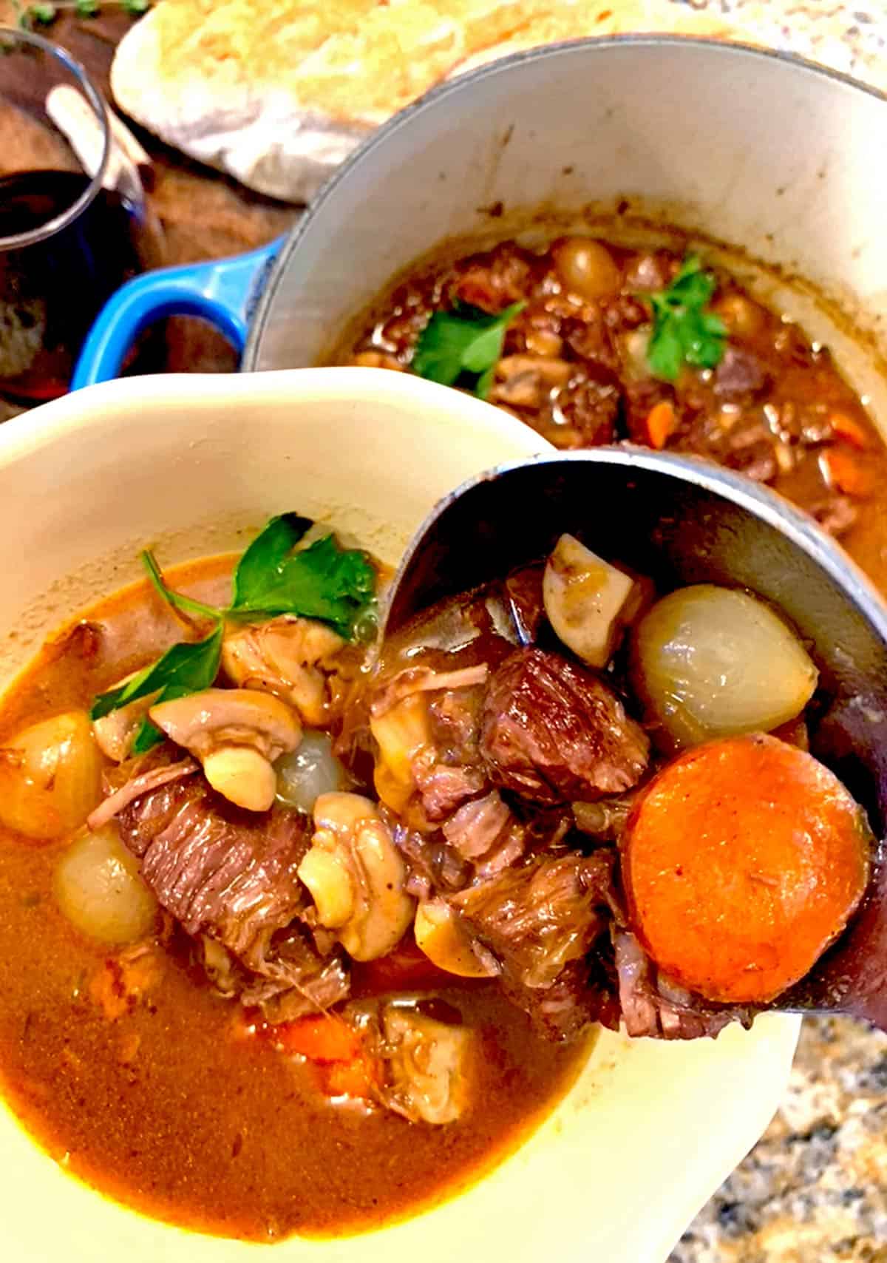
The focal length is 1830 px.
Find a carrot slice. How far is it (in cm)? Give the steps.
Location: (743, 865)
Edge pixels: (701, 994), (783, 742)
Apparent size = √((783 − 701)² + (994 − 742)²) = 265 px
Actual size ≈ 3.9 cm
Depth = focal length × actual size ÷ apparent size = 1830 × 3.9 ÷ 265 = 26.9 cm
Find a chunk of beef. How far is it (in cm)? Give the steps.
Location: (235, 889)
Edge pixels: (157, 788), (323, 1006)
Apparent size = √((323 − 157)² + (1006 − 788)²) = 274 px
Actual size ≈ 4.6 cm
Depth = focal length × actual size ÷ apparent size = 1830 × 4.6 ÷ 274 = 30.7 cm
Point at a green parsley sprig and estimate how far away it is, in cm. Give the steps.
Location: (253, 599)
Edge pixels: (90, 713), (357, 549)
Apparent size = √((357 − 90)² + (713 − 549)²) = 313 px
Actual size ≈ 5.5 cm
Depth = focal length × actual size ÷ apparent size = 1830 × 5.5 ÷ 313 = 32.2 cm
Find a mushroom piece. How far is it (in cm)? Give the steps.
Location: (356, 875)
Edge pixels: (335, 793), (378, 955)
Apparent size = √((378 − 335)² + (955 − 793)²) = 168 px
Actual size ≈ 2.8 cm
Depth = focal length × actual size ÷ apparent size = 1830 × 2.8 ÷ 168 = 30.5 cm
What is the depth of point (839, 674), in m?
0.270
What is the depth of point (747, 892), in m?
0.268
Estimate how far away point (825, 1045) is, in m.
0.355
